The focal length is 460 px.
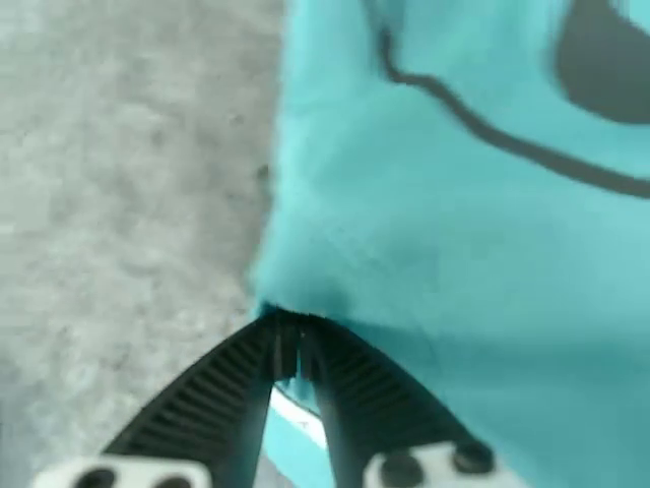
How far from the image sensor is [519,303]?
0.118 metres

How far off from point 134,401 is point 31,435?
0.133 feet

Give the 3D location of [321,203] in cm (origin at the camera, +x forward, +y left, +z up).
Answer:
(12.2, 0.1, 1.1)

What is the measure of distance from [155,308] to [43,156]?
5.5 centimetres

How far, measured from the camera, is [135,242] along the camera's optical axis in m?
0.134

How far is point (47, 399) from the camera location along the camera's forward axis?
146mm

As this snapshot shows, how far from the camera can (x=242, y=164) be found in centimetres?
12.5

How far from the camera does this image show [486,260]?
11.8 centimetres

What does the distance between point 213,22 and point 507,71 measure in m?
0.075

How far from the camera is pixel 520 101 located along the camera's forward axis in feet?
0.358

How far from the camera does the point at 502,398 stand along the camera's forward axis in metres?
0.123

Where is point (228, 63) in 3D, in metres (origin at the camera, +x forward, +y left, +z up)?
(0.121, 0.025, 0.048)

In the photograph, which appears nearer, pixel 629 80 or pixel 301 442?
pixel 629 80

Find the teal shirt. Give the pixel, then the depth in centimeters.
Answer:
(457, 224), 11.8 centimeters

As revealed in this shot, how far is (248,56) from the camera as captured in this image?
0.120 m

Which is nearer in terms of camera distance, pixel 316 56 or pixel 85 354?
pixel 316 56

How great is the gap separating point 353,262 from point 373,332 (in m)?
0.020

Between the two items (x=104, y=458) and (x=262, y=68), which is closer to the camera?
(x=104, y=458)
